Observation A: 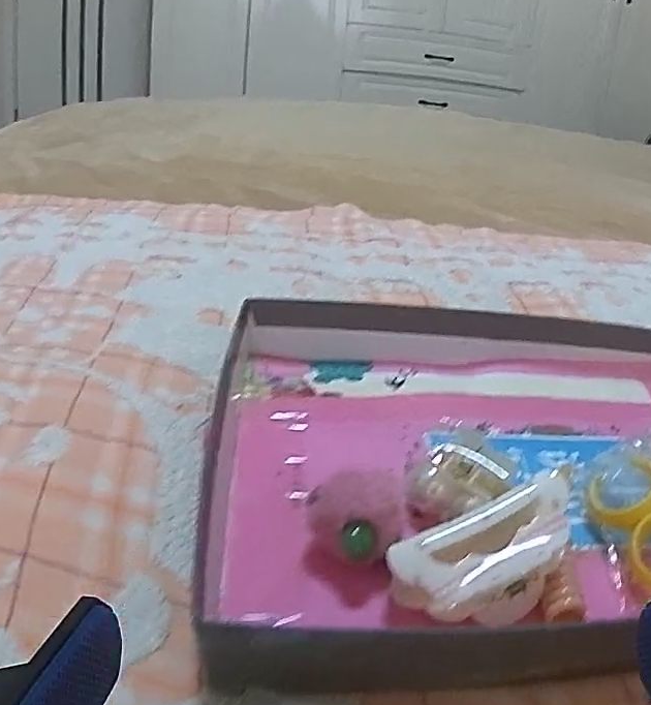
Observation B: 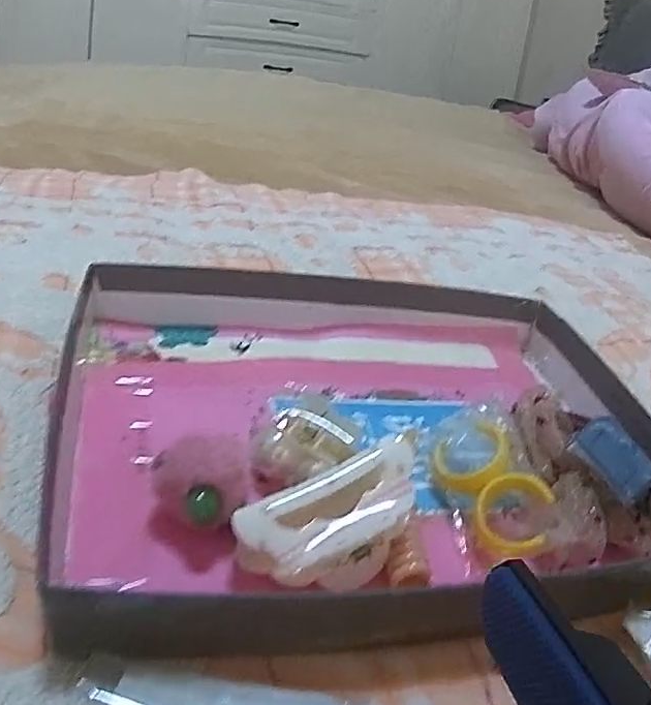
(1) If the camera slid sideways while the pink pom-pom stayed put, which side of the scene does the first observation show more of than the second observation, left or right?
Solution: Left.
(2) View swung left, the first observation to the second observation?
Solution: No.
